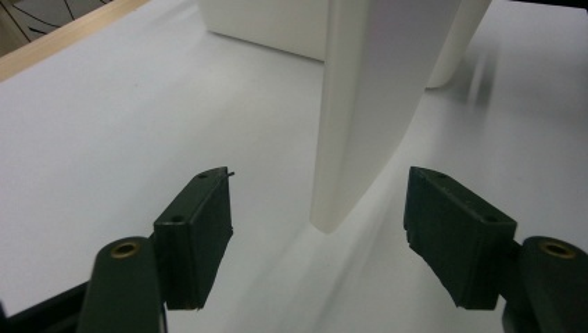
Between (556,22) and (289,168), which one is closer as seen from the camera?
(289,168)

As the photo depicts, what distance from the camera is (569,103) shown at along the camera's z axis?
25.2 centimetres

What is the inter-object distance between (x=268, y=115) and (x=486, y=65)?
21.7 centimetres

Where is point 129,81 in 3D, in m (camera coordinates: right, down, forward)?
(-0.159, -0.083, 0.290)

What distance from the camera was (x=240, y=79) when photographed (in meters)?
0.286

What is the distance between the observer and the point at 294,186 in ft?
0.686

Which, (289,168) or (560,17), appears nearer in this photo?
(289,168)

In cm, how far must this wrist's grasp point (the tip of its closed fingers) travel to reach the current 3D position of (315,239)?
8.0

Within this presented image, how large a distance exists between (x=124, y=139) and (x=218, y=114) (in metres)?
0.077

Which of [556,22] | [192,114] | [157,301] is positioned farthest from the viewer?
[556,22]

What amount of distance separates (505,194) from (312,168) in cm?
13.0

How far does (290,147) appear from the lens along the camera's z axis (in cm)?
23.1

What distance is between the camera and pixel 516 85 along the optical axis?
0.269 m

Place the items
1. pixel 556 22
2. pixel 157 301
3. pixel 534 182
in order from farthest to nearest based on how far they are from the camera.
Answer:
pixel 556 22, pixel 534 182, pixel 157 301

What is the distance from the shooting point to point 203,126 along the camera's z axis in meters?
0.248

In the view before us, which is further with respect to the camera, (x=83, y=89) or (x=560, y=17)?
(x=560, y=17)

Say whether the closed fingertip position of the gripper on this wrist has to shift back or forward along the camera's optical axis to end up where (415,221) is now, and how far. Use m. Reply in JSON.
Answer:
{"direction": "back", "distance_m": 0.018}

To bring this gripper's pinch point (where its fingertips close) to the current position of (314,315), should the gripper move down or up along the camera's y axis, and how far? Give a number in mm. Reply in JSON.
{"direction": "down", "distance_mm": 71}

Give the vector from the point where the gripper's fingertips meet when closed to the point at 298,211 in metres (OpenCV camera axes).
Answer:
(-0.006, 0.022, 0.083)

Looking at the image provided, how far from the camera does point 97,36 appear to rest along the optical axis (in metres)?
0.347

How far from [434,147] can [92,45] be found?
14.62 inches

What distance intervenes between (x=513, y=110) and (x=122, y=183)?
0.313 metres

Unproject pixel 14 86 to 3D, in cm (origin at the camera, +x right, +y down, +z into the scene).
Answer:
(-27.0, -7.7, 28.9)

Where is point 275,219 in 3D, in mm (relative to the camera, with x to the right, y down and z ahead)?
(-12, 34, 193)

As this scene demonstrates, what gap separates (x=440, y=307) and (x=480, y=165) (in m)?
0.109

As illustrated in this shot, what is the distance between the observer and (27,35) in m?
1.281

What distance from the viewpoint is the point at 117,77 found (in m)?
0.295
